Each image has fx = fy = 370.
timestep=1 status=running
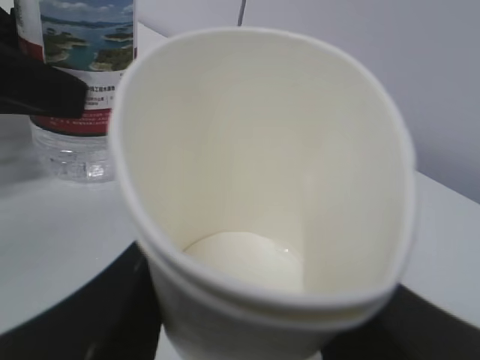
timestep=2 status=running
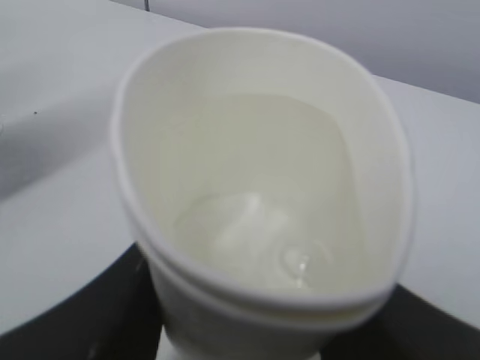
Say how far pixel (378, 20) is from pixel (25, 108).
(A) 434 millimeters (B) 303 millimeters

B

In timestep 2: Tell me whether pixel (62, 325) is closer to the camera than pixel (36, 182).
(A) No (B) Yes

B

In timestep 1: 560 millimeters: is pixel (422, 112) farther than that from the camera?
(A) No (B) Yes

A

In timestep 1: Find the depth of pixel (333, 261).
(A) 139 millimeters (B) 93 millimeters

B

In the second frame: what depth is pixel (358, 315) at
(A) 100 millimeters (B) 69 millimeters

B

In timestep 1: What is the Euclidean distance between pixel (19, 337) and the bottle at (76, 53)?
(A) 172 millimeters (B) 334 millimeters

A

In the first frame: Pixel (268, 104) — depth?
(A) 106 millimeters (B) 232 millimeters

A

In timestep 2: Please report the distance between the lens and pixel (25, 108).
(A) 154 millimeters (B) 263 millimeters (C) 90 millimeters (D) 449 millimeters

B

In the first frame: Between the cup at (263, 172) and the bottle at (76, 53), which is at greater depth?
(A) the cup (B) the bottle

B

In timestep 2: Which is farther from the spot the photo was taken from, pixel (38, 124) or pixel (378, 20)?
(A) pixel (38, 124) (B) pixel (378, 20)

B

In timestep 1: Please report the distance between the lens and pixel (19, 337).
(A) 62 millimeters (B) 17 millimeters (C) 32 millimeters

A

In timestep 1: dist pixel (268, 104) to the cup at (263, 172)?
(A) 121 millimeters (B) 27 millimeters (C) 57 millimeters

B

